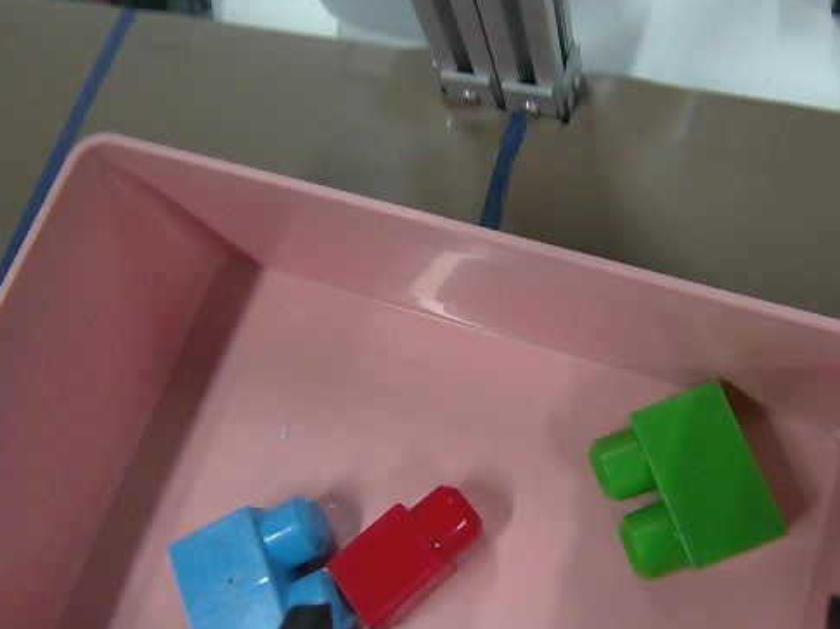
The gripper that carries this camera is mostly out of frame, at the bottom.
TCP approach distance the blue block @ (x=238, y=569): 15.4 centimeters
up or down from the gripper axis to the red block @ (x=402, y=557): down
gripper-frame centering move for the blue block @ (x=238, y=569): left by 12.3 centimeters, down by 5.6 centimeters
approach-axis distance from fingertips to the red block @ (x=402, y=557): 14.3 centimeters
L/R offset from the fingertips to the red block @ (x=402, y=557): left by 5.6 centimeters
